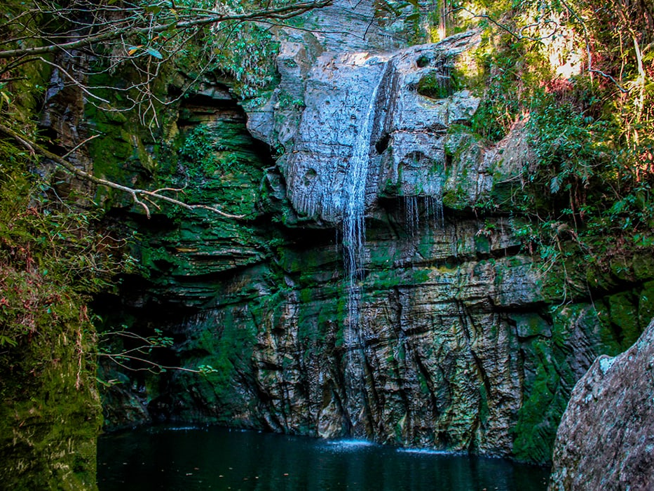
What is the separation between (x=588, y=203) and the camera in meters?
8.28

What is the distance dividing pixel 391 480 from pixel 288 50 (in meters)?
11.4

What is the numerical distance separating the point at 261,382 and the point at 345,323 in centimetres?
265

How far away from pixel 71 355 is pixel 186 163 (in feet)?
31.2

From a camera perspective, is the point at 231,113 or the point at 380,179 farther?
the point at 231,113

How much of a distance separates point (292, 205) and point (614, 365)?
813 centimetres

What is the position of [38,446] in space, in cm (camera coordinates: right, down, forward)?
(-202, 141, 348)

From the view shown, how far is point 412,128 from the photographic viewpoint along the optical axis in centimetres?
1056

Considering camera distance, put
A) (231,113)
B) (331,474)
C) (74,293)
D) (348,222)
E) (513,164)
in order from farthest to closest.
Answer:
1. (231,113)
2. (348,222)
3. (513,164)
4. (331,474)
5. (74,293)

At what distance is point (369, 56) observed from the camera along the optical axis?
47.2 feet

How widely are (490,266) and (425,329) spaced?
5.79 ft

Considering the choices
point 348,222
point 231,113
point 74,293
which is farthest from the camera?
point 231,113

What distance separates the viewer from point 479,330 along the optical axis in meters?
9.06

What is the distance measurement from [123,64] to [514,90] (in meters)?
8.77

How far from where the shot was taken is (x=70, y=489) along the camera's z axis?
147 inches

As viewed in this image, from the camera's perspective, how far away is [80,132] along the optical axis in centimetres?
1013

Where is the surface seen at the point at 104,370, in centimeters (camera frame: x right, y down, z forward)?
(-530, 297, 1182)

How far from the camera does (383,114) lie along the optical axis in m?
11.4

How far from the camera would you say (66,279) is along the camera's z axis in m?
4.26

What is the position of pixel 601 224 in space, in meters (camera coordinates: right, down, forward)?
(4.56, -0.36, 7.88)

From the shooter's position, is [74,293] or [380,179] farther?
[380,179]

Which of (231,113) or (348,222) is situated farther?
(231,113)

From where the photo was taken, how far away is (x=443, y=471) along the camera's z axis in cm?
744
